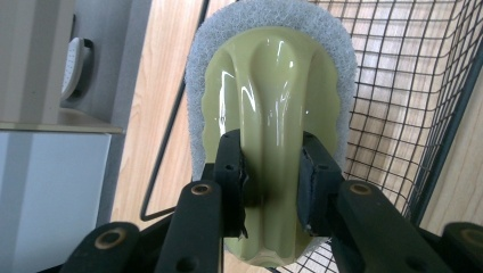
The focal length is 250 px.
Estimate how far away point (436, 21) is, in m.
0.181
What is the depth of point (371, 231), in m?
0.056
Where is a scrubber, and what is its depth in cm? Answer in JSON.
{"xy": [270, 67], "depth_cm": 8.5}
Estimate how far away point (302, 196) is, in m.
0.085
